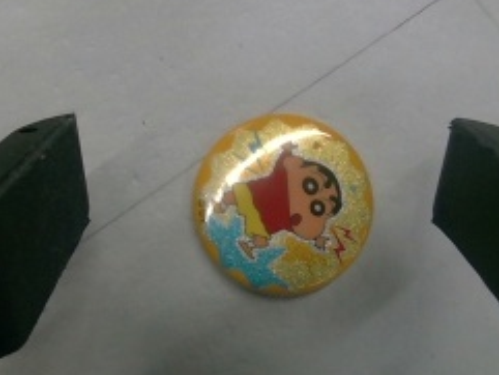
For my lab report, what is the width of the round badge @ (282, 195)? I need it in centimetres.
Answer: Somewhere near 4.3 cm.
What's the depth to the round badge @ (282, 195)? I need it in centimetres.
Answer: About 10.8 cm from the camera.
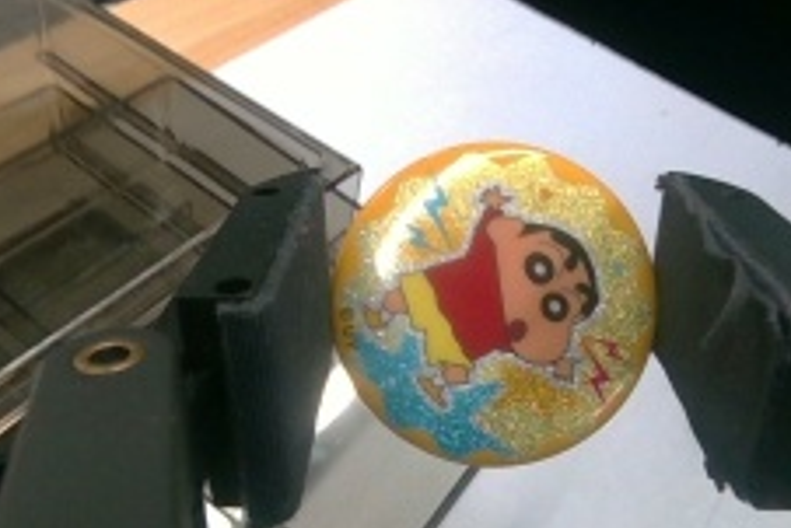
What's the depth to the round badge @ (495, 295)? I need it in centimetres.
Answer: About 9.3 cm from the camera.
